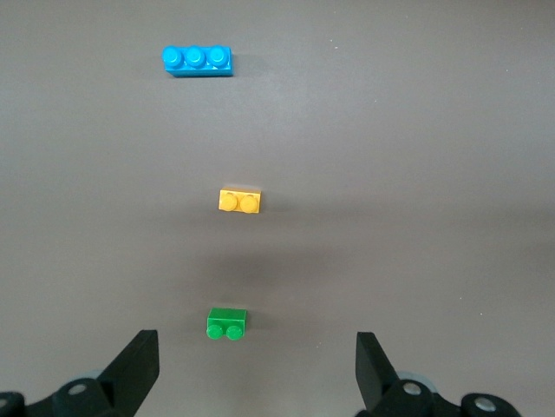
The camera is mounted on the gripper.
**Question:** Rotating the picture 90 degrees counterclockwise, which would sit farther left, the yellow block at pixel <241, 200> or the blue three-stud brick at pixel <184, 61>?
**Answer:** the blue three-stud brick

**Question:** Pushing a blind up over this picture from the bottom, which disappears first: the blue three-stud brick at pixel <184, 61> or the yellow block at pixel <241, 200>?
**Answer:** the yellow block

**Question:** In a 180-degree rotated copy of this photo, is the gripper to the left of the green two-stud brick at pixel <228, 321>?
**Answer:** yes

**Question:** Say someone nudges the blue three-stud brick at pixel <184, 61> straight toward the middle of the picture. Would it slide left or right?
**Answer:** right

